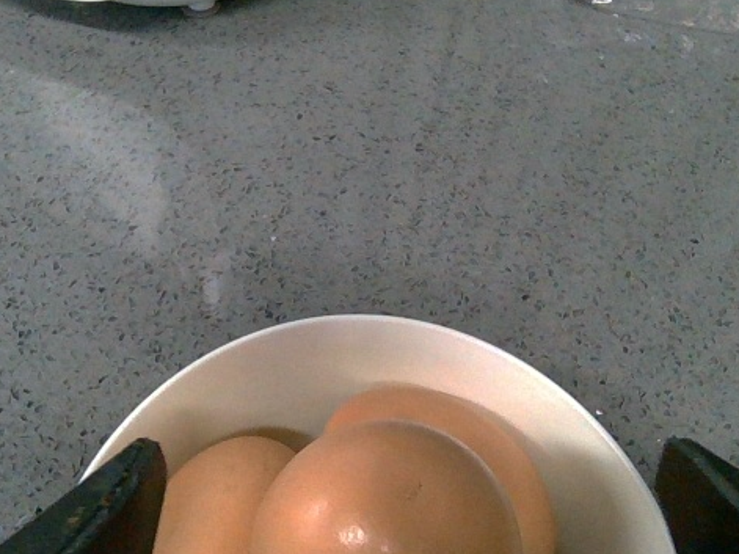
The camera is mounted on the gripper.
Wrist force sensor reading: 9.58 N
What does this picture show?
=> Brown eggs sit in a white bowl on a speckled grey surface, with dark gripper fingers at the lower left and right edges.
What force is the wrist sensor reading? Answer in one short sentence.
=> The wrist force sensor reads 9.58 N.
Tell me which of the point at column 319, row 344 and the point at column 433, row 162 is more distant from the lens. Reply in plain English.
=> In this photo, of the point at column 319, row 344 and the point at column 433, row 162, the more distant one is the point at column 433, row 162.
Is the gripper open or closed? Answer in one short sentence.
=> The gripper is open.
The point at column 436, row 484: less than 2 in from camera?
=> No.
Tell me the distance from the viewpoint to the point at column 416, row 286. Reply in plain English.
=> From the look of it, the point at column 416, row 286 is 8.4 in from the camera.
Is the point at column 614, row 410 less than 5.4 in out from the lens?
=> No.
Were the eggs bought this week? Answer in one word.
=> Unknown
